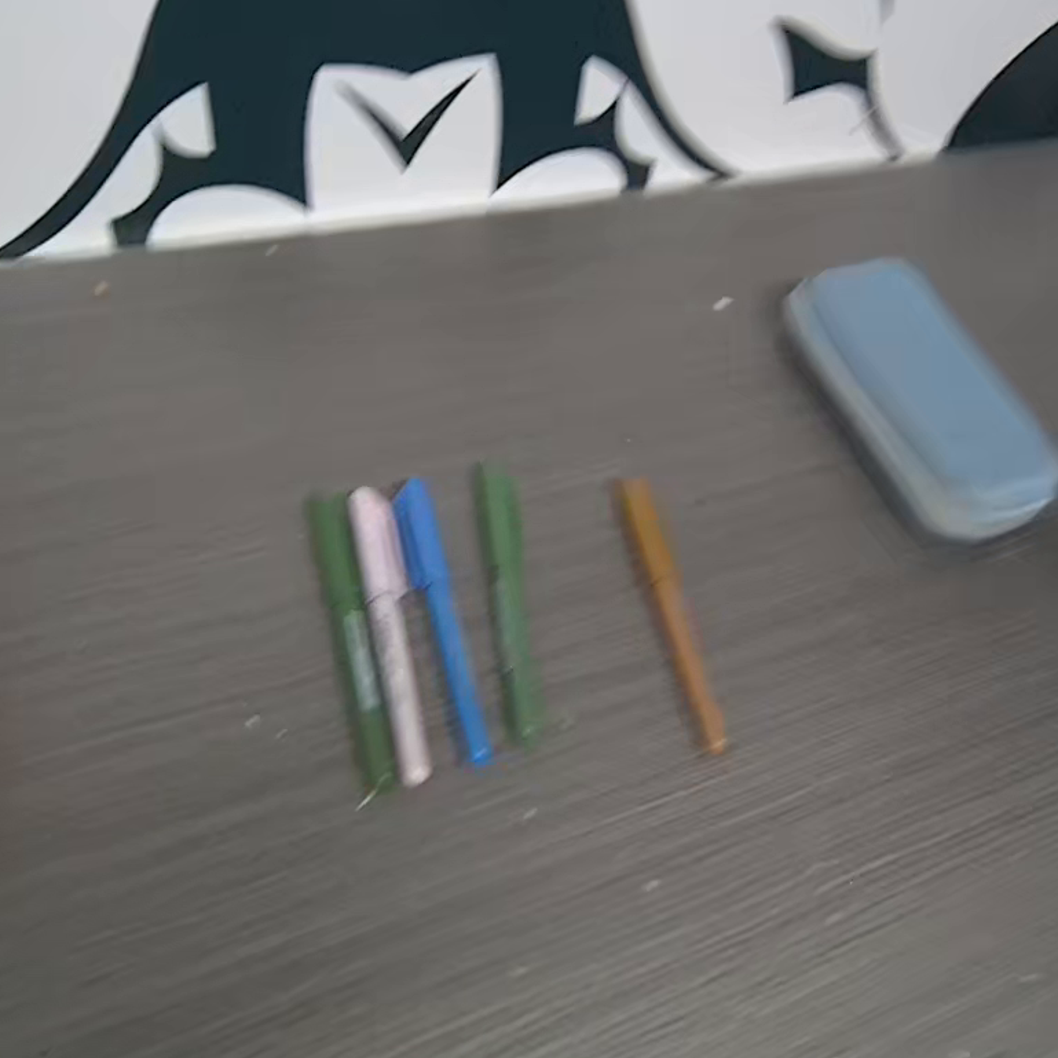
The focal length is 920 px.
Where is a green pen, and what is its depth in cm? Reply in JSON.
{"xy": [330, 529], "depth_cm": 43.0}
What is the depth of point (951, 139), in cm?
73.0
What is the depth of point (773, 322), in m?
0.558
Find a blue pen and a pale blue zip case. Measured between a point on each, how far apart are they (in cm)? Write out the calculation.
Blue pen: at (413, 506), depth ≈ 43.2 cm
Pale blue zip case: at (963, 454), depth ≈ 45.6 cm
Difference in the image plane ≈ 27.0 cm
Depth difference = 45.6 - 43.2 = 2.4 cm
Total distance = √(difference in the image plane² + depth difference²) = √(27.0² + 2.4²) = 27.1 cm
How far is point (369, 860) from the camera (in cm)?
35.0
